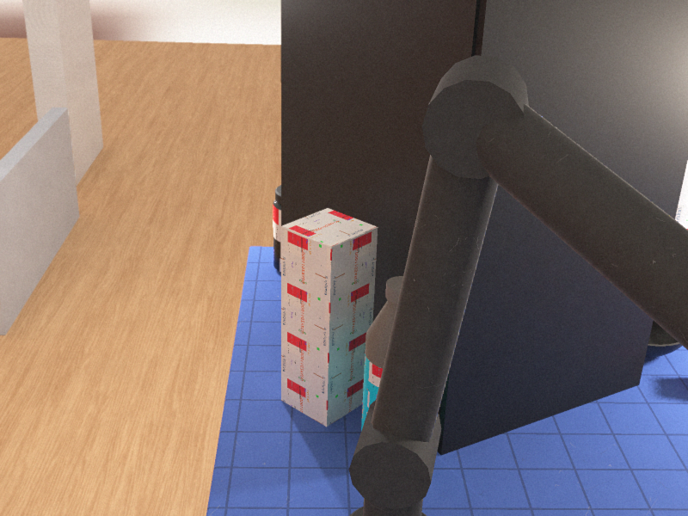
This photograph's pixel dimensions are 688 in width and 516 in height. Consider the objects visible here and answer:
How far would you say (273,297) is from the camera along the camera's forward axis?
44.20 inches

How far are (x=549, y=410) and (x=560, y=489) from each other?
4.45 inches

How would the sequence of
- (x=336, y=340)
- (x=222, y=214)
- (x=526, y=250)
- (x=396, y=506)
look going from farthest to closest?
(x=222, y=214), (x=336, y=340), (x=526, y=250), (x=396, y=506)

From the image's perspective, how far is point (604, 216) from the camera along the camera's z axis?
1.494 ft

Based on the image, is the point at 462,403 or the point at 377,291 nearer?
the point at 462,403

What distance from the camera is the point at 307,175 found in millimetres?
979

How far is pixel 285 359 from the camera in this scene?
0.888 meters

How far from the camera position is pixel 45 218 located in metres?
2.528

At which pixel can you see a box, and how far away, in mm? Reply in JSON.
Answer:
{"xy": [326, 312], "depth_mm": 822}

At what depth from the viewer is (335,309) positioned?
82.4cm

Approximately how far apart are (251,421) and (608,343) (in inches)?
14.99

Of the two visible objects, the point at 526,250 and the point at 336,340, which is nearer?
the point at 526,250

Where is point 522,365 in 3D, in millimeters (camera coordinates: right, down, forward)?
(176, 105, 849)

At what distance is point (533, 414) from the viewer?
89.1 centimetres

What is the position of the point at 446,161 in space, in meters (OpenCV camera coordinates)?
(0.062, -0.059, 0.522)

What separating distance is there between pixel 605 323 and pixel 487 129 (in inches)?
17.64

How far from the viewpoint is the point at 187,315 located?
2.340 metres

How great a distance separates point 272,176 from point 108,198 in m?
0.620
